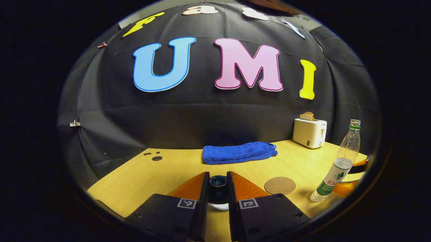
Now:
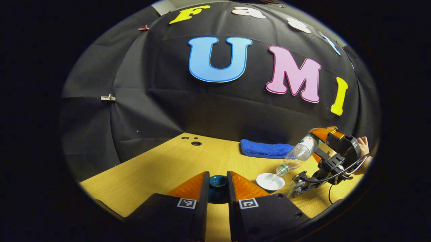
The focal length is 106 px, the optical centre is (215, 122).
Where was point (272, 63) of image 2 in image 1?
[219, 57]
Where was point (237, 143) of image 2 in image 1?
[201, 151]
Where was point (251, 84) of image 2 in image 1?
[198, 85]
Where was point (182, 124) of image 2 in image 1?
[143, 140]
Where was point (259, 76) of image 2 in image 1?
[206, 74]
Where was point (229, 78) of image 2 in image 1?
[173, 83]
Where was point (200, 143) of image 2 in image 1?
[161, 157]
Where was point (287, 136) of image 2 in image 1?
[255, 133]
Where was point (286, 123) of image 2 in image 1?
[249, 120]
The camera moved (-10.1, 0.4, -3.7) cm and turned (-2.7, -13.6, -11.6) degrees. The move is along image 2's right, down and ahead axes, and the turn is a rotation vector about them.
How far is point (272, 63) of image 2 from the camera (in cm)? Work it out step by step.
Same point in image 1: (219, 57)
Lens distortion: too large to triangulate
Estimated depth ≈ 38.1 cm
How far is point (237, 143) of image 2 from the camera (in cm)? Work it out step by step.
Same point in image 1: (201, 151)
Lens distortion: too large to triangulate
Estimated depth ≈ 58.4 cm
